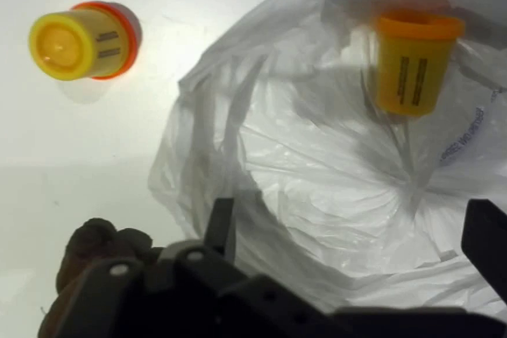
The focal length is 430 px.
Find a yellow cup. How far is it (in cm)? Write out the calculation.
Location: (417, 34)
Endpoints: (404, 114), (422, 12)
Span in the image = √((422 − 404)² + (114 − 12)²) = 104 px
Physical span ≈ 6.0 cm
Distance = focal length × physical span ÷ span in the image = 430 × 6.0 ÷ 104 = 24.8 cm
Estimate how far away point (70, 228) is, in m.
0.35
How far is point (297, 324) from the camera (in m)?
0.08
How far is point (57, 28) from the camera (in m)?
0.24
